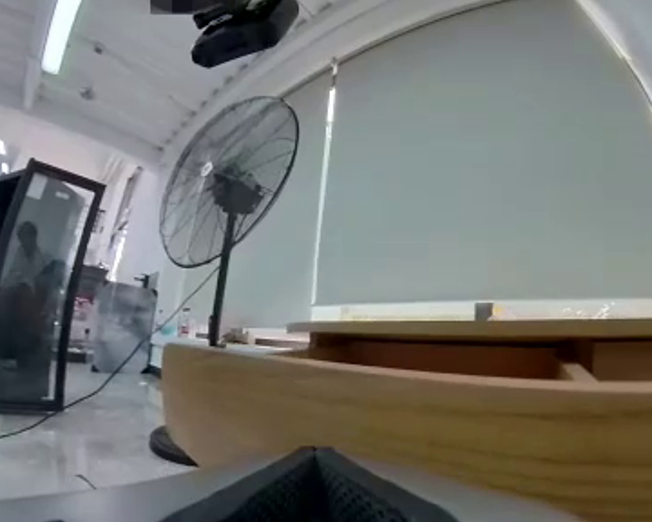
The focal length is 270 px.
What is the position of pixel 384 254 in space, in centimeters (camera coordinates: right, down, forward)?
(27.9, -3.3, 128.3)

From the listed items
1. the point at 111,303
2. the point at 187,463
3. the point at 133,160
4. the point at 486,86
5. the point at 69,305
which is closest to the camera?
the point at 187,463

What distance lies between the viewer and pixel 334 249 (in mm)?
1479

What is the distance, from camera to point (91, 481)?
0.420m

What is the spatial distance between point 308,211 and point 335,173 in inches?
11.14

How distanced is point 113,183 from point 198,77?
5843mm

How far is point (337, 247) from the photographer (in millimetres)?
1468

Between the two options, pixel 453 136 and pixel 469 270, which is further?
pixel 453 136

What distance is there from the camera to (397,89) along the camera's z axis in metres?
1.568

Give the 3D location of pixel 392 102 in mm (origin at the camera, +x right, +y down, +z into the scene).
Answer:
(394, -964, 1556)

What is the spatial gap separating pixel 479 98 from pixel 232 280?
6.316 feet

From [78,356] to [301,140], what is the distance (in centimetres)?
295.2

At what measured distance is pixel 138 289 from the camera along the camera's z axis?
2253 mm

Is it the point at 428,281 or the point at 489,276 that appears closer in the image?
the point at 489,276

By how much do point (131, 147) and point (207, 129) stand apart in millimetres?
3105

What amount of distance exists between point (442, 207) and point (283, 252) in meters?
0.976

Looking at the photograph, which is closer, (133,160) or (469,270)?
(469,270)

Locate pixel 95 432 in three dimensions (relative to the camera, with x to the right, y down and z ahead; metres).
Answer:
(-0.899, 0.619, 0.712)

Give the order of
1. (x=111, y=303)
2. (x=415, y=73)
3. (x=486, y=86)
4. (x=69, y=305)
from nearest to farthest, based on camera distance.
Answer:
(x=69, y=305) → (x=486, y=86) → (x=415, y=73) → (x=111, y=303)

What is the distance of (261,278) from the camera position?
5.841 ft

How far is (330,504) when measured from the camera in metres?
0.077

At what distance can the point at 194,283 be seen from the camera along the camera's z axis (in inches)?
86.89

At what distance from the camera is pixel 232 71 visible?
2.474 metres
